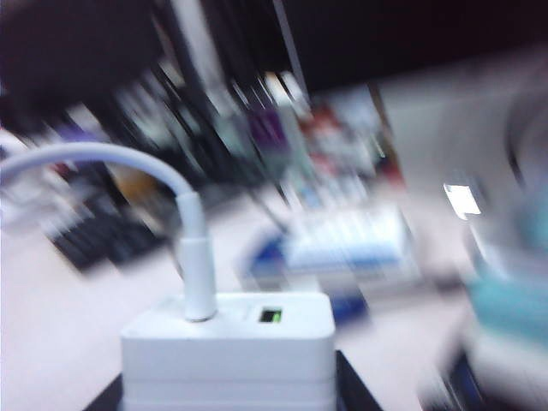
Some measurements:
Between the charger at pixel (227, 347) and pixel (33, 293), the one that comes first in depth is the charger at pixel (227, 347).
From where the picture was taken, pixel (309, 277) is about 425 millimetres away.
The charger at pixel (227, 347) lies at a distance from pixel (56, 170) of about 1582 millimetres.
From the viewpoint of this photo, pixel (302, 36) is 278 millimetres away.
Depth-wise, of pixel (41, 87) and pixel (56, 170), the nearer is pixel (41, 87).
